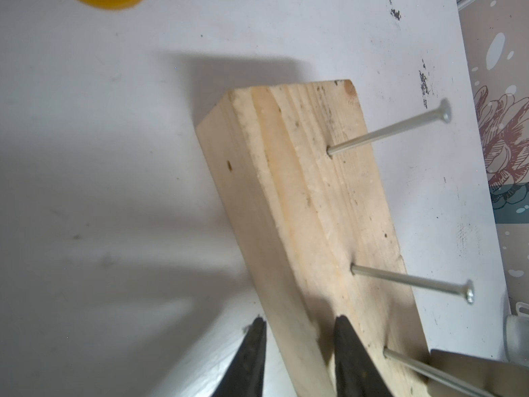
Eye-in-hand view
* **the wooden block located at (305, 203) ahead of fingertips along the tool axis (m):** 0.021
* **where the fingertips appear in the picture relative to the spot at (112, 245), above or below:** below
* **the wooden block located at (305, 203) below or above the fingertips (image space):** above
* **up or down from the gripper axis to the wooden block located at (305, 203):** up
